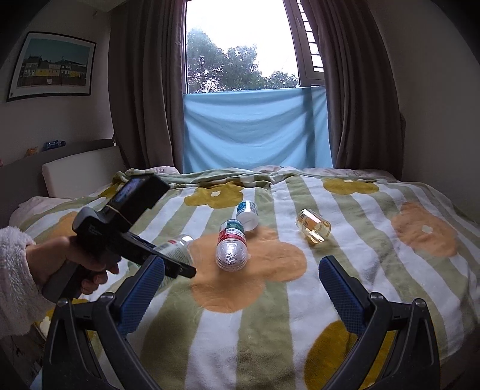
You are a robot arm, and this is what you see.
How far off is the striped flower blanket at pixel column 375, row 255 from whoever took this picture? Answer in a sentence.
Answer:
The striped flower blanket lies at roughly 301 mm from the camera.
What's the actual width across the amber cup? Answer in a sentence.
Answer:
The span of the amber cup from edge to edge is 64 mm.
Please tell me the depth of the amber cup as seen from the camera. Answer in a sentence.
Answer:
The estimated depth of the amber cup from the camera is 388 mm.
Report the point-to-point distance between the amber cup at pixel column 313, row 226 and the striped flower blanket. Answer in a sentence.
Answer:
The distance from the amber cup to the striped flower blanket is 158 mm.
